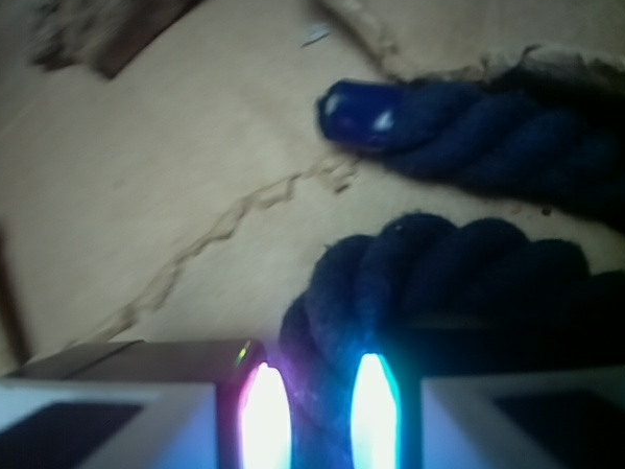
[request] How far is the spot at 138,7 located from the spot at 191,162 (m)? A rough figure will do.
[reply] About 0.04 metres
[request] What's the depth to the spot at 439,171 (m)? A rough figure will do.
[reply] About 0.06 metres
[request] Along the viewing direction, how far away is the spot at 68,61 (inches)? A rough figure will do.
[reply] About 3 inches
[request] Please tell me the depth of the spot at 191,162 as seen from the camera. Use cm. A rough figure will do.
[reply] About 7 centimetres
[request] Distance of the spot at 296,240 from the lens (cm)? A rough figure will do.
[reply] About 7 centimetres
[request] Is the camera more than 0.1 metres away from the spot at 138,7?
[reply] No
